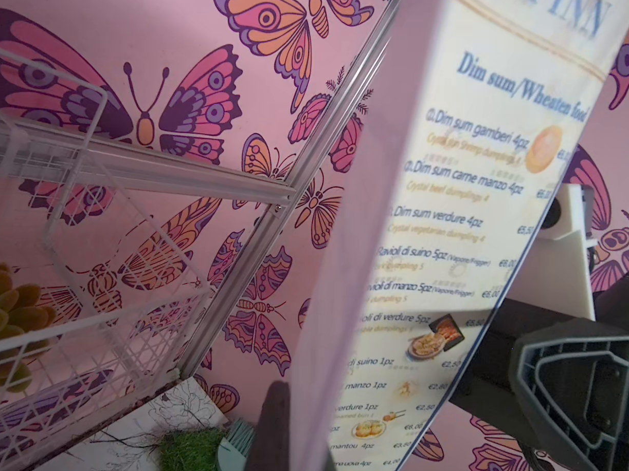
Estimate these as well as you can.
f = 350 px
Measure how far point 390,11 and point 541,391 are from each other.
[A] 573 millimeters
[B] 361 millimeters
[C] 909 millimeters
A
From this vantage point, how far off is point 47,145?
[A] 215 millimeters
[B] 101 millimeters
A
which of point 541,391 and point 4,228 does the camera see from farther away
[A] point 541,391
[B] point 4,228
B
